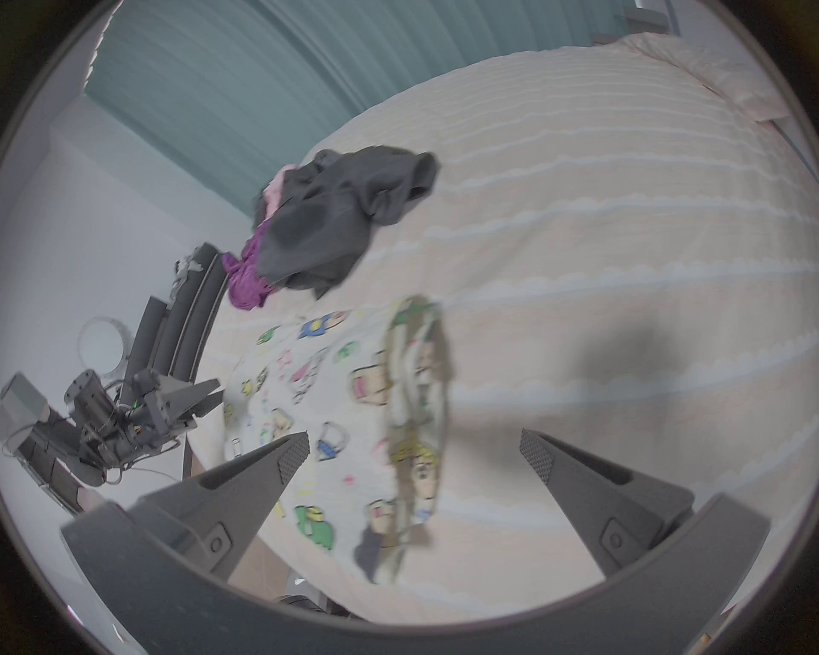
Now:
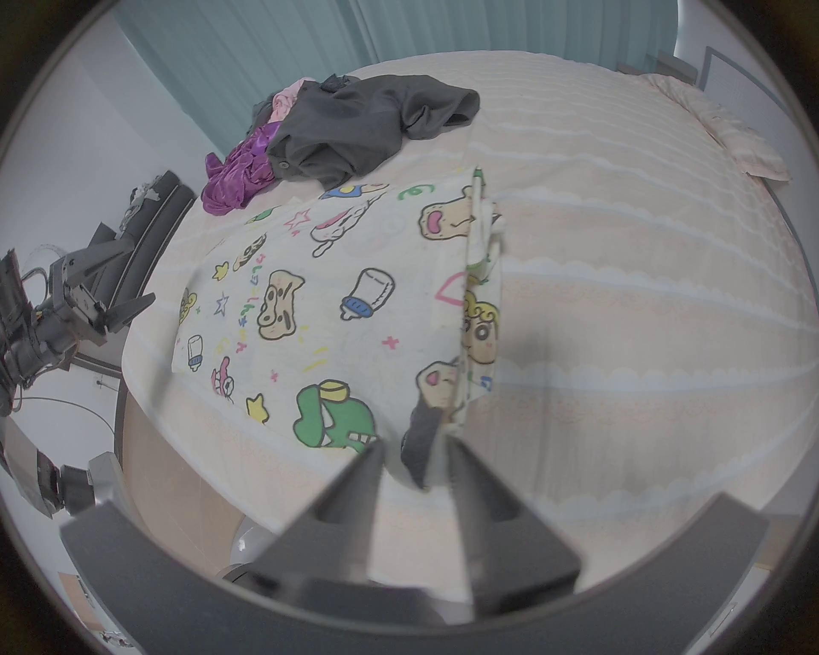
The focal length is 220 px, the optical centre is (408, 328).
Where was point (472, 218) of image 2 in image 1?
[391, 383]
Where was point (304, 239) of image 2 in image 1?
[287, 386]
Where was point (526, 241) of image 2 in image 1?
[478, 362]
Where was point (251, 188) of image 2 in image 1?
[262, 291]
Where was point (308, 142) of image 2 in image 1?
[280, 276]
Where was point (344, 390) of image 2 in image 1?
[321, 515]
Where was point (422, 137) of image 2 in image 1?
[388, 223]
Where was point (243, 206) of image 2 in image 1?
[261, 305]
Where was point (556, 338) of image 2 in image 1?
[498, 474]
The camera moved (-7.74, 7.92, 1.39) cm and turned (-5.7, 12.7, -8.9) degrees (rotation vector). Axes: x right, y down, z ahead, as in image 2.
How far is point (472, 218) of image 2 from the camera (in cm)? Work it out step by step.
In image 1: (391, 383)
Lens distortion: too large to triangulate
Estimated depth ≈ 11.3 cm
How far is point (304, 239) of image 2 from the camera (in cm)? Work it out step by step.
In image 1: (287, 386)
Lens distortion: too large to triangulate
Estimated depth ≈ 13.8 cm
